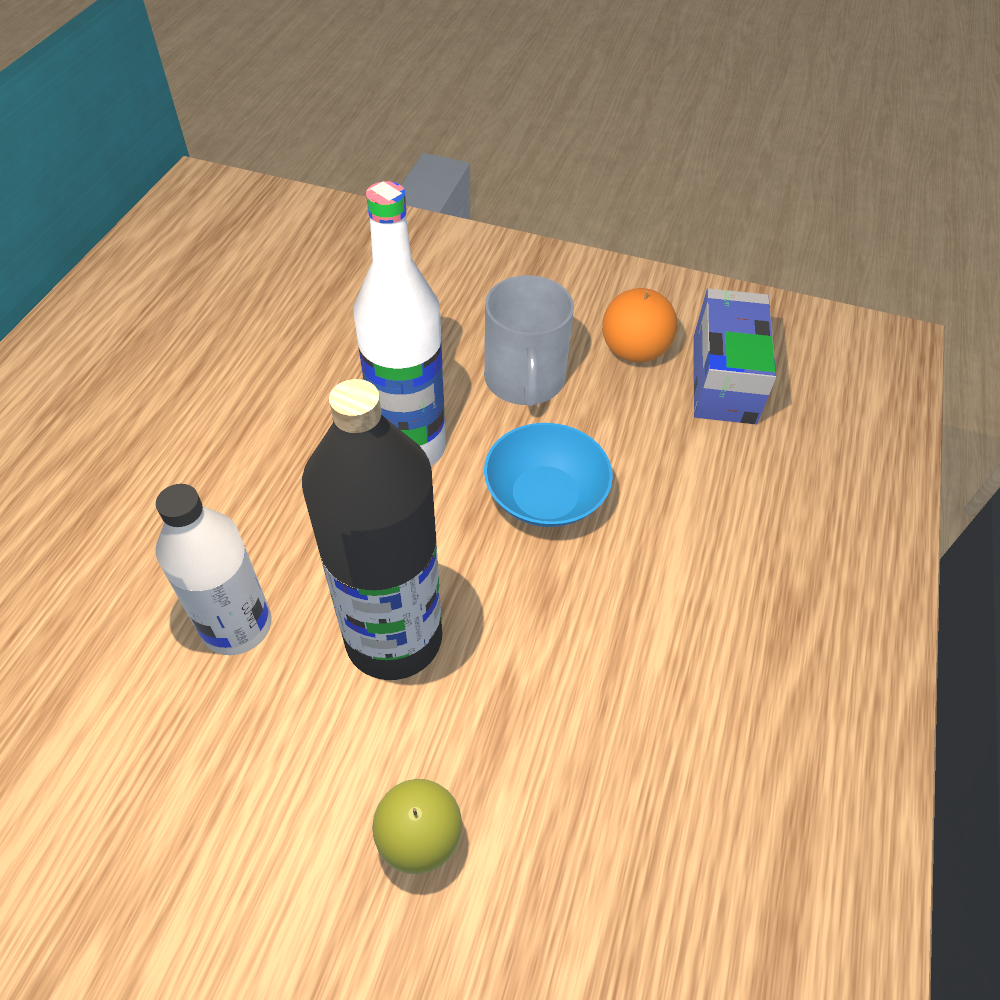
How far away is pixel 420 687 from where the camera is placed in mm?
734

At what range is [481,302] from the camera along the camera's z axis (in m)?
1.031

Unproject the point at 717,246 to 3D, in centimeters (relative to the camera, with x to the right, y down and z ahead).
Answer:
(60.7, -70.8, 236.6)

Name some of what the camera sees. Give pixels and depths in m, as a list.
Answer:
- bottle (211, 572): 0.644 m
- bowl (548, 474): 0.871 m

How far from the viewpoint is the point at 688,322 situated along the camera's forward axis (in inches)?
40.10

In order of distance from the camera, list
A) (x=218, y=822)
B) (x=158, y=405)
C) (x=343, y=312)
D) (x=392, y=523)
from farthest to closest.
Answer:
1. (x=343, y=312)
2. (x=158, y=405)
3. (x=218, y=822)
4. (x=392, y=523)

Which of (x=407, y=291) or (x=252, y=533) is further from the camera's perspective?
(x=252, y=533)

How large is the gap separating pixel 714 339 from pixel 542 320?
0.189 m

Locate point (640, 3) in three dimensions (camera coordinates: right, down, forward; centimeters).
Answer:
(53.6, -189.3, 323.2)

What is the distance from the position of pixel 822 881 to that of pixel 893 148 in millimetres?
2664

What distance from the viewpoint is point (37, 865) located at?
25.28 inches

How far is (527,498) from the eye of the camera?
2.797ft

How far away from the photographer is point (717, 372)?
0.869 m

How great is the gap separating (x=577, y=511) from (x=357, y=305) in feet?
0.946

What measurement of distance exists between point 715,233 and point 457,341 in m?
1.659

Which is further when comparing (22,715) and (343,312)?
(343,312)

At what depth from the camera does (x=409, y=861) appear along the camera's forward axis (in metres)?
0.606

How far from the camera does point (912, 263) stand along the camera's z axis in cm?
234.3
